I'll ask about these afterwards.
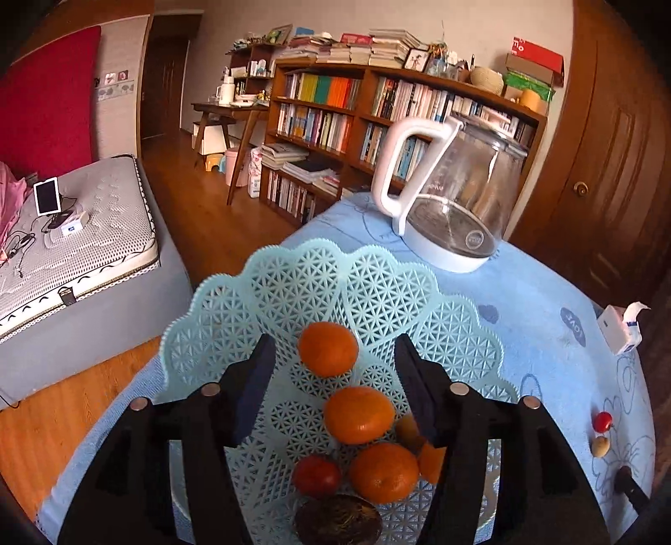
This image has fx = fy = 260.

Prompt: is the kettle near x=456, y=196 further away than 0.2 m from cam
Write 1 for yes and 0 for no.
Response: 1

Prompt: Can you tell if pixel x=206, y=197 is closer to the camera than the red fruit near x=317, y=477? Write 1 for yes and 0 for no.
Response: 0

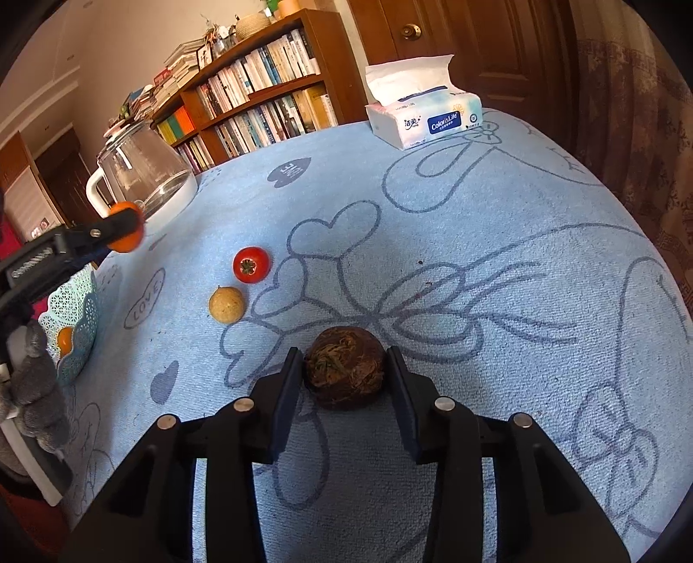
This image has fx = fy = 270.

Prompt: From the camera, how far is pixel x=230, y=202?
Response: I'd say 0.312 m.

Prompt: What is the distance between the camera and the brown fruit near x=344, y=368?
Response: It's 0.102 m away.

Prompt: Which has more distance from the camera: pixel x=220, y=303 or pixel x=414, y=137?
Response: Pixel x=414, y=137 lies farther out.

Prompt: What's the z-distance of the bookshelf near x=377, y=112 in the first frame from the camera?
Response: Around 1.080 m.

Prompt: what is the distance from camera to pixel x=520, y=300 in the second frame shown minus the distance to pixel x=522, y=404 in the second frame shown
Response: Depth difference is 0.032 m.

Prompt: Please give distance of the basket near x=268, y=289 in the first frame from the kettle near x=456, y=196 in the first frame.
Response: Close to 0.229 m.

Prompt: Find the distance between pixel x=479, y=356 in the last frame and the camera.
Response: That's 0.114 m.

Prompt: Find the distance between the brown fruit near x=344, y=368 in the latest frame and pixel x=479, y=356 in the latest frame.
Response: ~0.066 m

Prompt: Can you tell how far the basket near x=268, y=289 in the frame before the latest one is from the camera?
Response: I'd say 0.167 m.

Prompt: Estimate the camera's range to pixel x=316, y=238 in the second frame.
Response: I'd say 0.203 m.

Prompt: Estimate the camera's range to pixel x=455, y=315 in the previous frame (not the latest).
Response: Somewhere near 0.179 m.

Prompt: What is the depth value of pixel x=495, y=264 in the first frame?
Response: The camera is 0.343 m from pixel x=495, y=264 in the first frame.

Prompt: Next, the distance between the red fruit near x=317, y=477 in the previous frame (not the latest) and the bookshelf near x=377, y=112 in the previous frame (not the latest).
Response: They're about 1.347 m apart.

